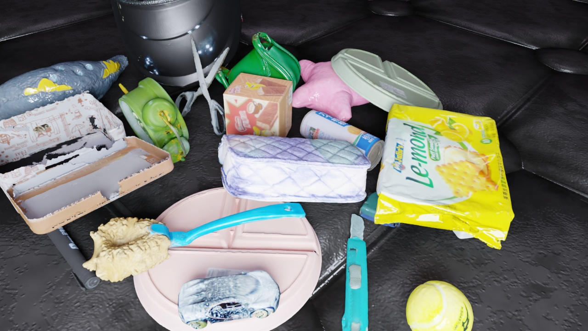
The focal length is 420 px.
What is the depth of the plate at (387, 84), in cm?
77.5
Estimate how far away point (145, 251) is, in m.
0.47
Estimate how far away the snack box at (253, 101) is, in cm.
70.4
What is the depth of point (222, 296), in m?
0.42
